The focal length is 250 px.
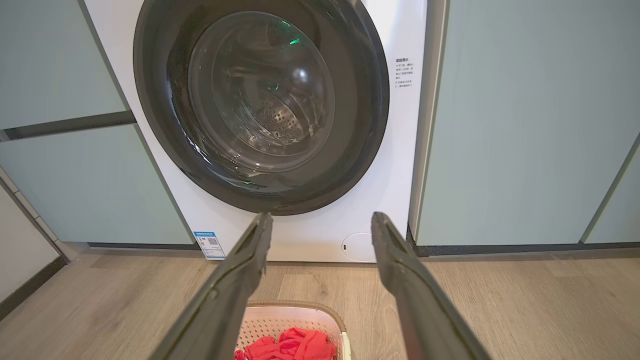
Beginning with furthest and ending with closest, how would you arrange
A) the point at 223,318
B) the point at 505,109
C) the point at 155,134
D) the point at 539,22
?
1. the point at 155,134
2. the point at 505,109
3. the point at 539,22
4. the point at 223,318

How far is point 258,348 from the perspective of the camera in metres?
0.493

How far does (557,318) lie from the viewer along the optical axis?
54.1cm

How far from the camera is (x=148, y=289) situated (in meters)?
0.757

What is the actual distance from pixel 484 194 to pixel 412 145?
230 millimetres

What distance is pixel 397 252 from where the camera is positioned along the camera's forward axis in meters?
0.085

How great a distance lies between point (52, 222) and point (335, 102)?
1066 millimetres

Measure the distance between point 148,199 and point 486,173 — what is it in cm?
88.0

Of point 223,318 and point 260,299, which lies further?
point 260,299

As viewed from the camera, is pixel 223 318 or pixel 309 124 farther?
pixel 309 124

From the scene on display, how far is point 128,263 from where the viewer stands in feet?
2.859

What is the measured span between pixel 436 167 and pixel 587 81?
0.315 metres

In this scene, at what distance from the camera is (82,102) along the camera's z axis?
556 millimetres

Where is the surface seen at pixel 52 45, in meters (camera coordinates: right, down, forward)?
(-0.570, -0.285, 0.492)

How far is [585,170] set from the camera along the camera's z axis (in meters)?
0.524

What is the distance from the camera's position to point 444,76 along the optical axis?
1.496 feet

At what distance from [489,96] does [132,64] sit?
70.6 cm

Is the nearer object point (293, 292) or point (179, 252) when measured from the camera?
point (293, 292)

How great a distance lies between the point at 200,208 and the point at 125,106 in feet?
0.975

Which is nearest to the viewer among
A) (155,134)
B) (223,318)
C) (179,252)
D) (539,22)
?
(223,318)

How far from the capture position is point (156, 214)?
72.6 centimetres

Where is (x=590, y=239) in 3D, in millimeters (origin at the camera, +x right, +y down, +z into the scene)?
(723, 163, 618)

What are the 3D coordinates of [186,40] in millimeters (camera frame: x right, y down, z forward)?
(-244, -255, 448)
